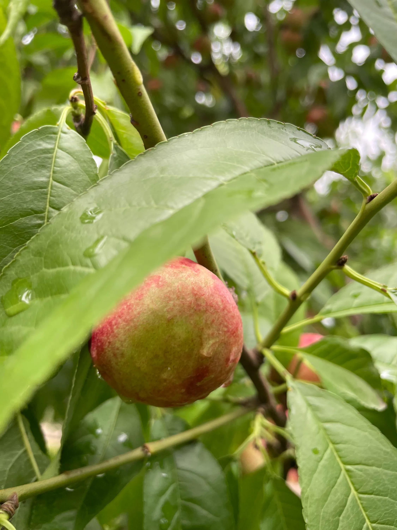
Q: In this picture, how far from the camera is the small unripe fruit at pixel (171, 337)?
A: Somewhere near 17.4 cm.
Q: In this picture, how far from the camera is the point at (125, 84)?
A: Somewhere near 17.9 cm.
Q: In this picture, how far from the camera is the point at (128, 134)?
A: Somewhere near 21.9 cm.
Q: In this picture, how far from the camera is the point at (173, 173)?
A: Somewhere near 15.9 cm.
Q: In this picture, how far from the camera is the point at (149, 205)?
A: Somewhere near 15.2 cm.
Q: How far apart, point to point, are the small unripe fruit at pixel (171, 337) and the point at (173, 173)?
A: Straight line: 4.7 cm.
